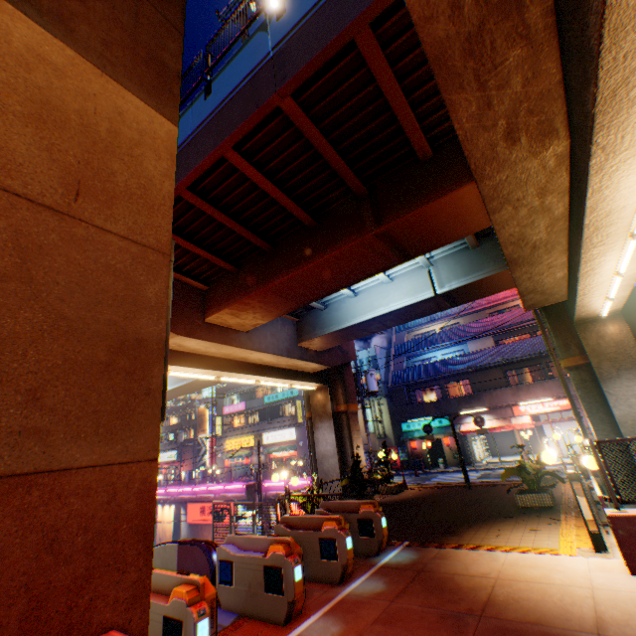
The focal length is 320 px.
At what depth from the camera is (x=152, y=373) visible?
7.11ft

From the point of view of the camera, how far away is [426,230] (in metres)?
8.38

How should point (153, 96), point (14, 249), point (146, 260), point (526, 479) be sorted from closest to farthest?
point (14, 249)
point (146, 260)
point (153, 96)
point (526, 479)

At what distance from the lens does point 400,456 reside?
30562 millimetres

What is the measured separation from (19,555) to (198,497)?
3184cm

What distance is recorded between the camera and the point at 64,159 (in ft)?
7.04

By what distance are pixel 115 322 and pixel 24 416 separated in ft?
2.27

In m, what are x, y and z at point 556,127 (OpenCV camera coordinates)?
(3.73, -2.98, 4.98)

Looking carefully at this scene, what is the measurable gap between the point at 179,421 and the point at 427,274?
2264 inches

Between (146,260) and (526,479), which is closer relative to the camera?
(146,260)

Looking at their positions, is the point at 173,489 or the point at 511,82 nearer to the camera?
the point at 511,82

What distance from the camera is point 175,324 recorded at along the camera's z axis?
10.9 metres

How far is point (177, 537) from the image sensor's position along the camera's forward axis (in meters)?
28.8

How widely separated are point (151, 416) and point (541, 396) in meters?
28.0

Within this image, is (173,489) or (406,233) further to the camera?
(173,489)

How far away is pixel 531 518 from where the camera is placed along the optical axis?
9.52 meters

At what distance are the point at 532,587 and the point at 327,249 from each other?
328 inches

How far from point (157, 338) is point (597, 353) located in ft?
52.3

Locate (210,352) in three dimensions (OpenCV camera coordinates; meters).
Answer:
(-4.40, 1.40, 12.97)

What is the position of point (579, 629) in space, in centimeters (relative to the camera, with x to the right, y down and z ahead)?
(360, 428, 437)

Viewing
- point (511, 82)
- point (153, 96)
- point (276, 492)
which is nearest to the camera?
point (153, 96)

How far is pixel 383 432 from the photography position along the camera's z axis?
32.7m

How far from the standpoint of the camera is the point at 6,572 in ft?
4.53
